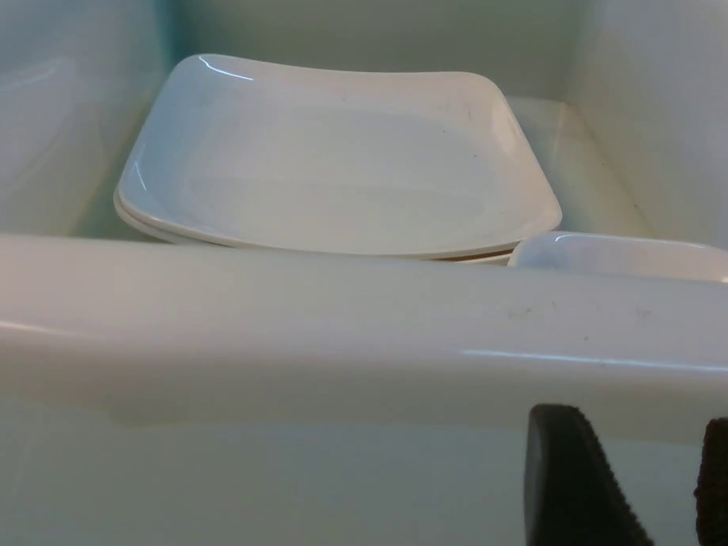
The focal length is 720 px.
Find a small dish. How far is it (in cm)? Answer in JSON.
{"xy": [565, 251], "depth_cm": 30.8}
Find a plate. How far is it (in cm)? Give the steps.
Pixel: (294, 158)
Edge pixels: (135, 144), (542, 173)
Size in the image = √((542 − 135)² + (173 − 144)²) = 408 px
True size ≈ 22.5 cm
Depth = focal length × true size ÷ size in the image = 720 × 22.5 ÷ 408 = 39.7 cm
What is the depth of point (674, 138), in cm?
41.1
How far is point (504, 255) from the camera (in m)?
0.346
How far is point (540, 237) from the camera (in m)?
0.310
